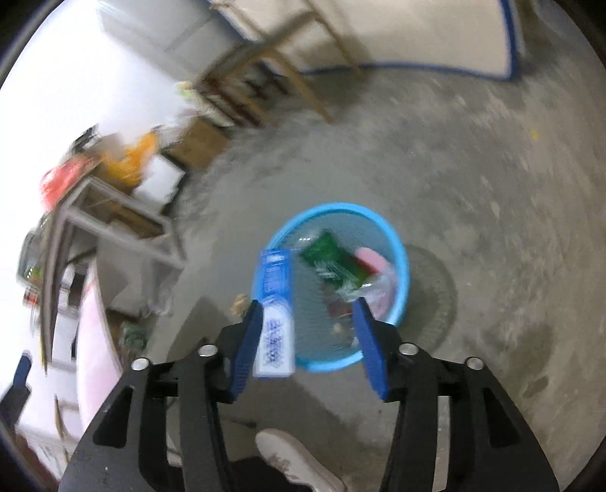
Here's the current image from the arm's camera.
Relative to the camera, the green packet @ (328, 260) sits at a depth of 0.335 m.
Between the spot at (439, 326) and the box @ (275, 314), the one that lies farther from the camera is the spot at (439, 326).
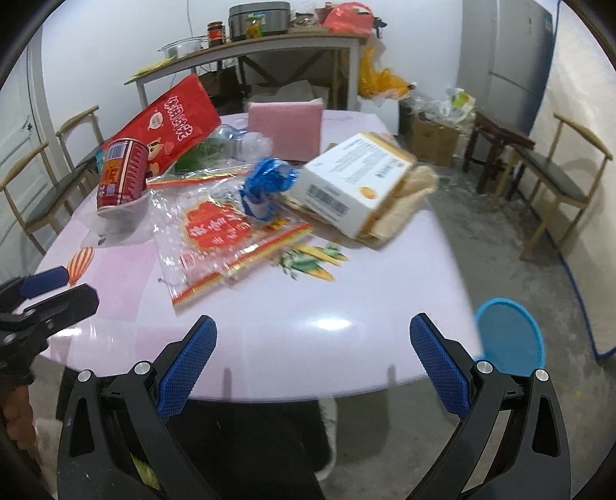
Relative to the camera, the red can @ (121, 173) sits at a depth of 0.222 m.
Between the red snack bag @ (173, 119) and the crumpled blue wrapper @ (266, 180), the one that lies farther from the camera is the red snack bag.
